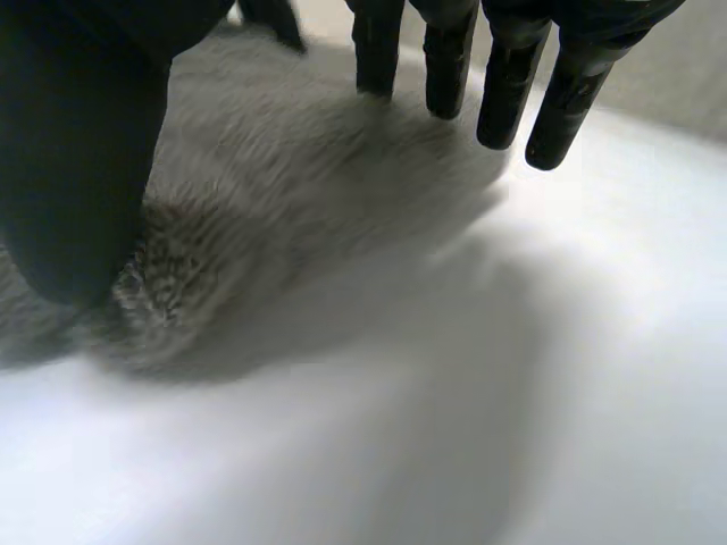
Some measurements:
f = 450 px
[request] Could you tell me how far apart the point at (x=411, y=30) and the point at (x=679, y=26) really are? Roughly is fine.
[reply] 424 millimeters
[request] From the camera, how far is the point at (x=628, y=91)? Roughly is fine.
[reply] 568 millimeters
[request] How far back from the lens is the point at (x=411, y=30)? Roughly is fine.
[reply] 798 millimeters
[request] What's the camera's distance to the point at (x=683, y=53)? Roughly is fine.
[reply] 517 millimeters
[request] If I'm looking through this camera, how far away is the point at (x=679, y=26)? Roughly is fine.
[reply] 513 millimeters
